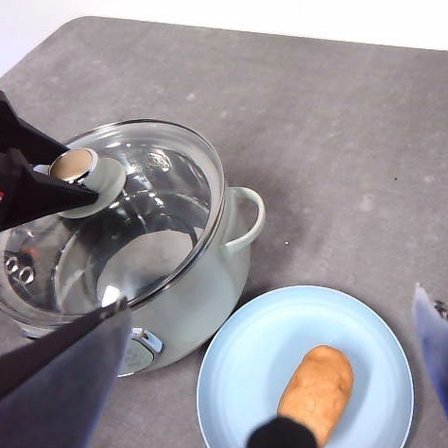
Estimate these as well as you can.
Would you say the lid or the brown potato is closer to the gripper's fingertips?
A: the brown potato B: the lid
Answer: A
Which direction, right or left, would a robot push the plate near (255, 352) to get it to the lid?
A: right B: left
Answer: B
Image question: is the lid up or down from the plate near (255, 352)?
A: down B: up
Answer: B
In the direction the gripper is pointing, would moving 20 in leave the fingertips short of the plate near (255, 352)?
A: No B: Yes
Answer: A
